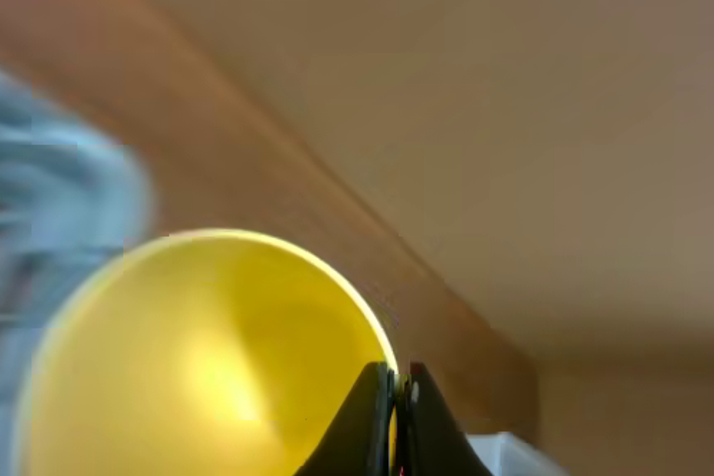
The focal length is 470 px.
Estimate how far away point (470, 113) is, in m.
0.370
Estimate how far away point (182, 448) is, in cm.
11.8
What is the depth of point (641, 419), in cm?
83.3
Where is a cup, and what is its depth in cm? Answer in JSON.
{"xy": [198, 356], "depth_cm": 12.5}
